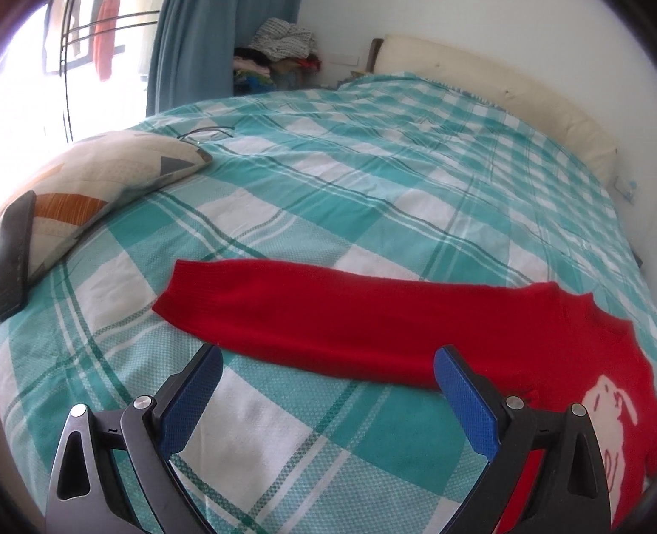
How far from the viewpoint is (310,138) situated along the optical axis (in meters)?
0.509

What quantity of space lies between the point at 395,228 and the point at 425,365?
173 mm

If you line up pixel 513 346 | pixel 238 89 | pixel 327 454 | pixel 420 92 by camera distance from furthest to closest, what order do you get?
pixel 238 89
pixel 420 92
pixel 513 346
pixel 327 454

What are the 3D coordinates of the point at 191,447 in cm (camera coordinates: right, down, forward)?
(-8.3, 10.8, 11.4)

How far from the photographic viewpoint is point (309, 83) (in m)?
1.763

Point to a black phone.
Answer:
[13,262]

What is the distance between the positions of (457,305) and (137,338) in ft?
0.887

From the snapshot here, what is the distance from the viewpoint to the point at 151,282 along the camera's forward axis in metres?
0.198

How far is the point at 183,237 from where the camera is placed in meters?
0.247

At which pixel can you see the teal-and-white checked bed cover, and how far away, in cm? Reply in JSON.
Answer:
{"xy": [330, 181], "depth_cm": 36.7}

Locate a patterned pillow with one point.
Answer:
(96, 186)

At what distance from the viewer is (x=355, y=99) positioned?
1.073 m

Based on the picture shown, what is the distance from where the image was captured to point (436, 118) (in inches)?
39.07

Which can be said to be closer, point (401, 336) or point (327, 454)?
point (327, 454)

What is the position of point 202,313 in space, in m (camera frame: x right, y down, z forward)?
(-0.100, 0.037, 0.190)

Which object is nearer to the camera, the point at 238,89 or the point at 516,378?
the point at 516,378

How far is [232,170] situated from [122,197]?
176 mm

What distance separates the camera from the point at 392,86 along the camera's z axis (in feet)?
3.815

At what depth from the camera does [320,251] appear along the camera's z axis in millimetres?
257

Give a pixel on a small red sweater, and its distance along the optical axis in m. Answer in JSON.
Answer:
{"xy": [415, 325], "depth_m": 0.201}

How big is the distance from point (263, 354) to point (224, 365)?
3.0cm
